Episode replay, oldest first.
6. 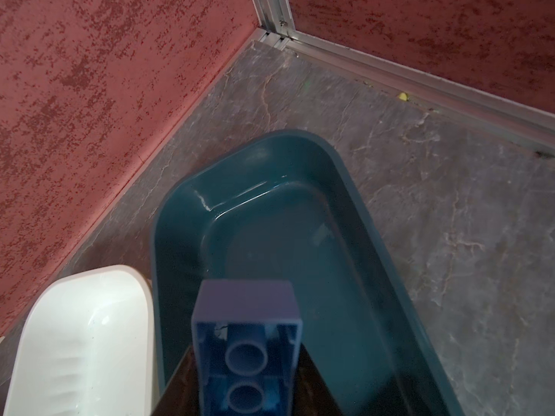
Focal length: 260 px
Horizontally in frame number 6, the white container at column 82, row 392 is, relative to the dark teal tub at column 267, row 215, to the left.
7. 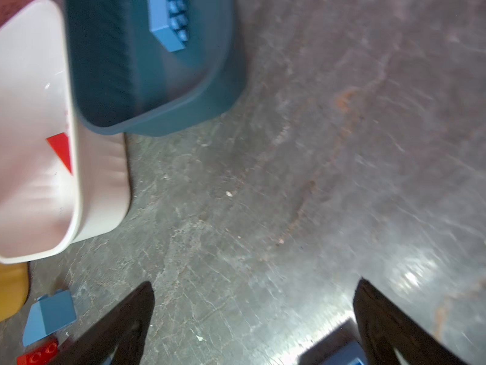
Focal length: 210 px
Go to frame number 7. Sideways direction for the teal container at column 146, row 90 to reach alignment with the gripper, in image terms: right.
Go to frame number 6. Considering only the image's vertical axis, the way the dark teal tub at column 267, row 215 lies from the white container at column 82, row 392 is up.
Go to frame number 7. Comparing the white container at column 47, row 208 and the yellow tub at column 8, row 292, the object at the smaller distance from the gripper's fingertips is the white container.
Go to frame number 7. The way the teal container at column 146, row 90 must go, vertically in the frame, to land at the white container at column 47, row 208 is down.
